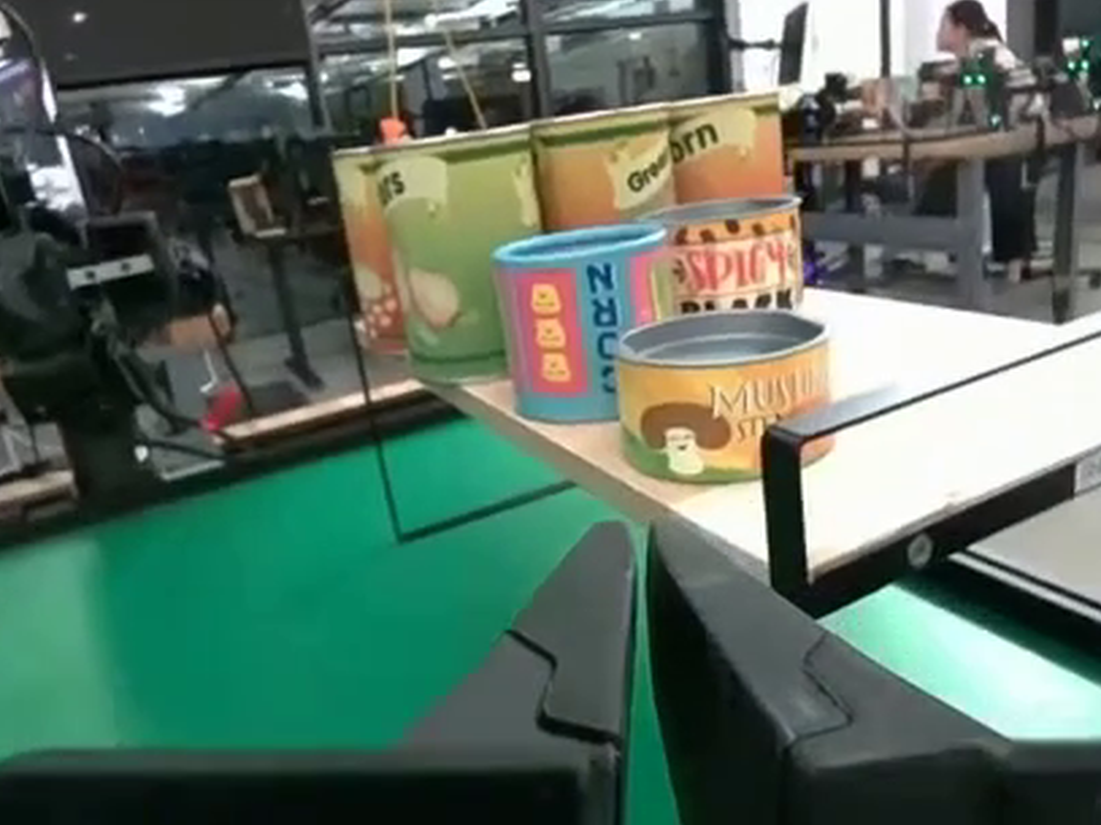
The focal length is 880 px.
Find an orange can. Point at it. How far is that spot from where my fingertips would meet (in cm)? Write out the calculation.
Where the fingertips would meet: pixel (654, 569), depth ≈ 10.9 cm
Orange can: pixel (729, 163), depth ≈ 39.8 cm
Forward = object depth - fingertip depth = 39.8 - 10.9 = 28.9 cm
Right of the fingertips ≈ 6.2 cm
Down from the fingertips ≈ -13.4 cm
Total distance = √(forward² + right² + down²) = √(28.9² + 6.2² + (-13.4)²) = 32.5 cm
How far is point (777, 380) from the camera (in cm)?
24.1
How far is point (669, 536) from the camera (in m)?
0.10
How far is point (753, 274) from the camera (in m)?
0.32
